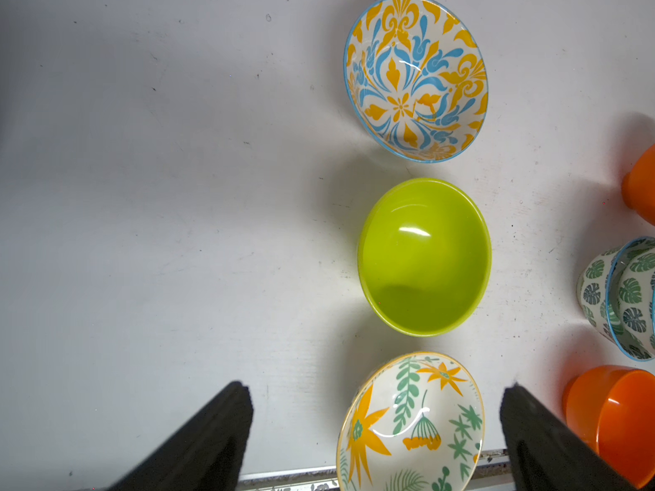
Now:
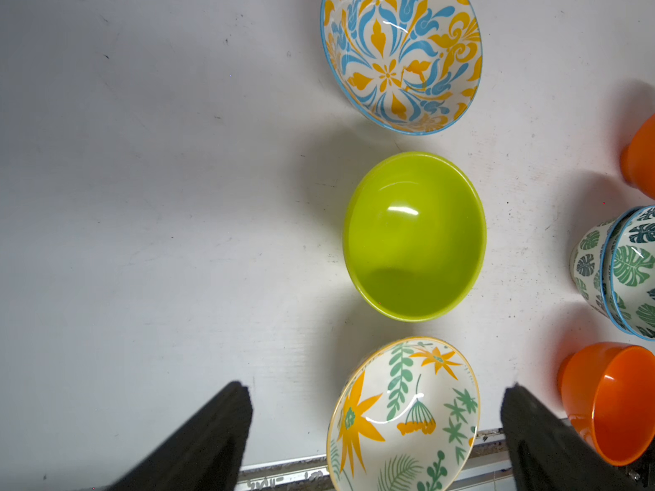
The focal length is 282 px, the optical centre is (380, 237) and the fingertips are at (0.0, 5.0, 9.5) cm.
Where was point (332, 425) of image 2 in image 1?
[342, 436]
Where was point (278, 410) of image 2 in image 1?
[289, 419]
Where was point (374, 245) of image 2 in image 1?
[386, 262]
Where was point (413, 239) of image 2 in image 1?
[422, 258]
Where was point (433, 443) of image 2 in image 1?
[438, 458]
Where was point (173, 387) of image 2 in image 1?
[191, 392]
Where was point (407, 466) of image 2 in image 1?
[412, 481]
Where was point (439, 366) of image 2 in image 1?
[445, 382]
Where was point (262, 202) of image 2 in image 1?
[283, 219]
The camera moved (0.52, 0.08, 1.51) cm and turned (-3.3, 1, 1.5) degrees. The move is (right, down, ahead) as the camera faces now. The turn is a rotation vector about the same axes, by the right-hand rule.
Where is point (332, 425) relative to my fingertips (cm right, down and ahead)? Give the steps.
In image 1: (342, 436)
Lens distortion: small
Corrected for the turn = (342, 436) rotated by (3.3, -1, -1.5) degrees = (343, 414)
Parallax in x = 343 - 332 = 11 px
Pixels from centre = 343 - 380 = -37 px
Depth = (focal length * move right - pixels from centre * move ahead) / parallax = (282 * 0.52 - (-37) * 1.51) / 11 = (146.64 - (-55.87)) / 11 = 202.51 / 11 = 18.4 cm
Right of the camera: about -3.1 cm
Down from the camera: about 11.5 cm
From the fingertips = (right, down, depth) - fingertips = (-3.1, 11.5, 18.4) - (0.0, 5.0, 9.5) = (-3.1, 6.5, 8.9) cm
If I closed now, would that point be between the fingertips? no
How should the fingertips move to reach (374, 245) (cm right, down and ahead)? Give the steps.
In image 1: (386, 262)
Lens distortion: small
Corrected for the turn = (386, 262) rotated by (3.3, -1, -1.5) degrees = (382, 246)
Parallax in x = 382 - 374 = 8 px, too small to triangulate
Estimated depth: about 23.5 cm
Right of the camera = (x - centre x) * depth / focal length = (374 - 380) * 23.5 / 282 = -0.5 cm
Down from the camera = (y - centre y) * depth / focal length = (245 - 237) * 23.5 / 282 = 0.7 cm
From the fingertips = (right, down, depth) - fingertips = (-0.5, 0.7, 23.5) - (0.0, 5.0, 9.5) = (-0.5, -4.3, 14.0) cm
If I closed now, would that point be between the fingertips? no
